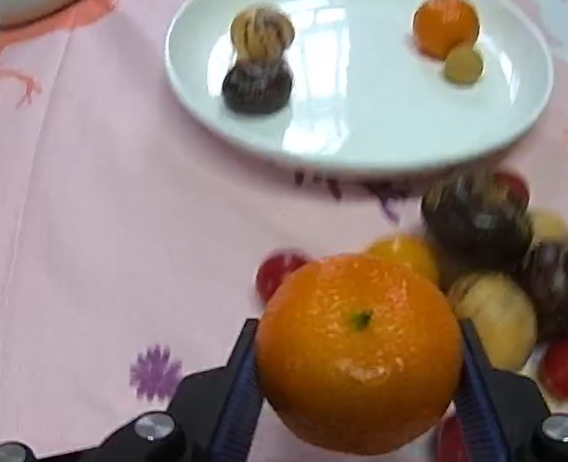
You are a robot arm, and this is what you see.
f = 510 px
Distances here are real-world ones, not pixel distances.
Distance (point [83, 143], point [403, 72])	21.4 cm.
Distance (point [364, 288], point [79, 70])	32.0 cm.
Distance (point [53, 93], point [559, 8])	43.3 cm.
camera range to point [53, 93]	32.6 cm.
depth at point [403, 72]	32.5 cm.
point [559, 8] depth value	38.7 cm.
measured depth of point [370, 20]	36.2 cm.
